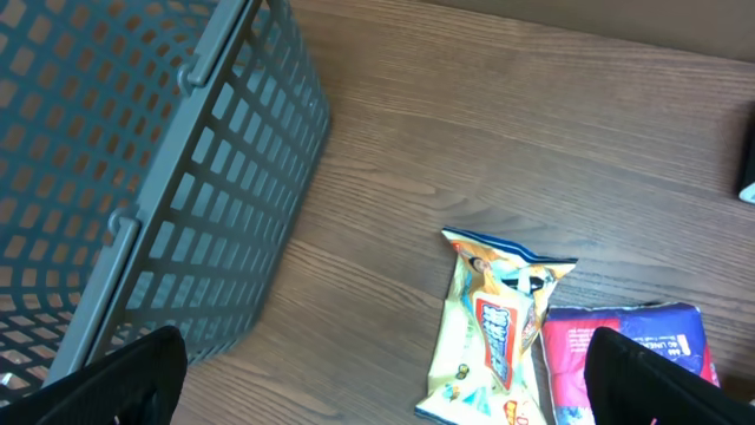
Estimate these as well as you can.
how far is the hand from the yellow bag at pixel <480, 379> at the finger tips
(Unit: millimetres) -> ~341 millimetres
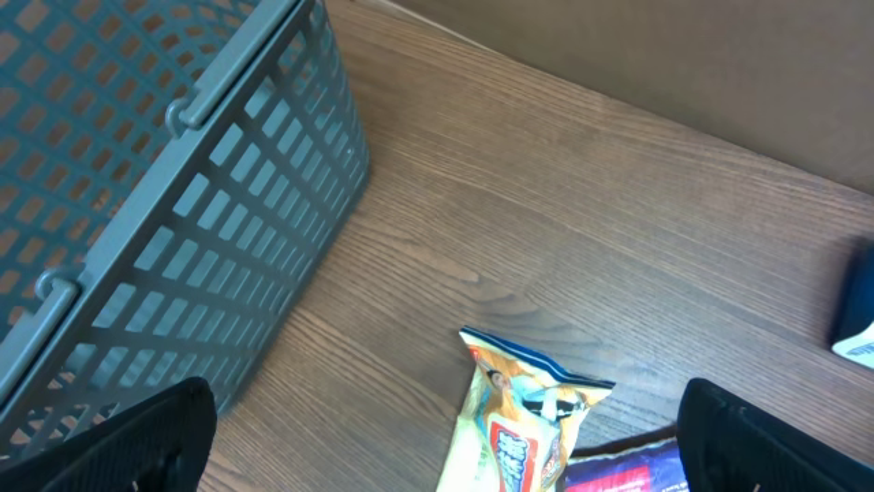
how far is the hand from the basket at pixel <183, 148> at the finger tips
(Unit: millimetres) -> ~195 millimetres
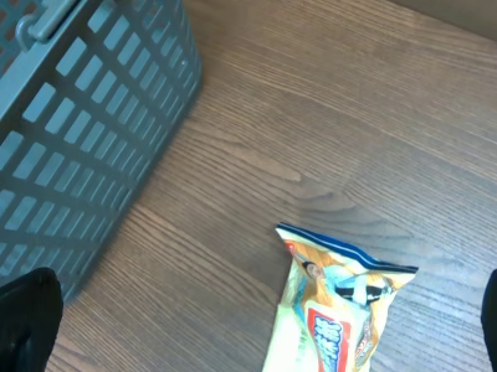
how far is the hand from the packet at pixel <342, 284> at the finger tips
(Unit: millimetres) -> ~280 millimetres
